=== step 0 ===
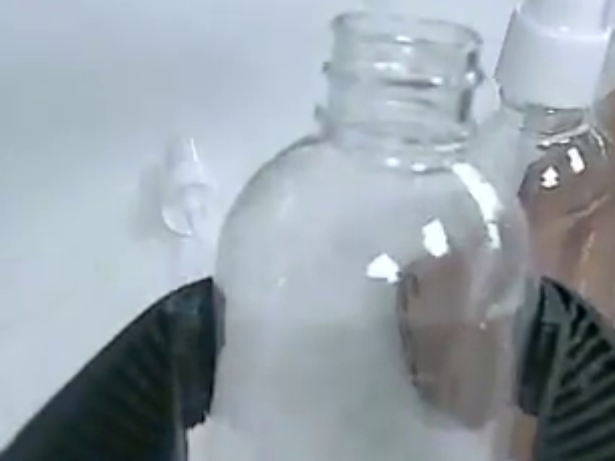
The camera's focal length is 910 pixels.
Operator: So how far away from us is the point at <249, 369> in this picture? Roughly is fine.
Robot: 5 in
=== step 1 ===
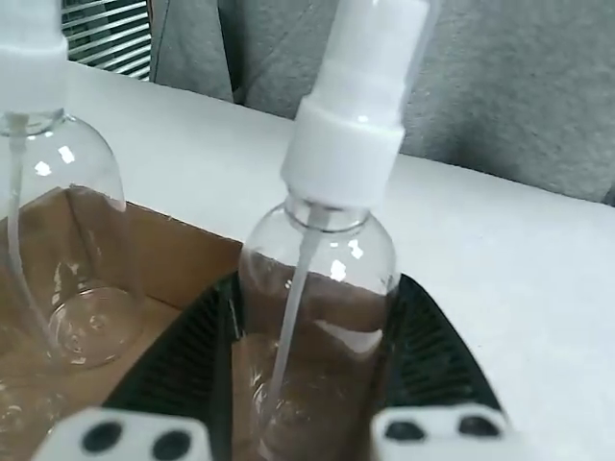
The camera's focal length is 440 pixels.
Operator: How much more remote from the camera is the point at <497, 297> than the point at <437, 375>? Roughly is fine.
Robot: 5 in
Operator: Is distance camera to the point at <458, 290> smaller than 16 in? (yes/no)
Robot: yes
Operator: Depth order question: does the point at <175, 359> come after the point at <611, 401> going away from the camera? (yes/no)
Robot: no
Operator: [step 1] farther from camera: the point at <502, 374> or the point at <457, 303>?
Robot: the point at <457, 303>
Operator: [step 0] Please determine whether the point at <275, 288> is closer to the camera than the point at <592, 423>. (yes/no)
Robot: no
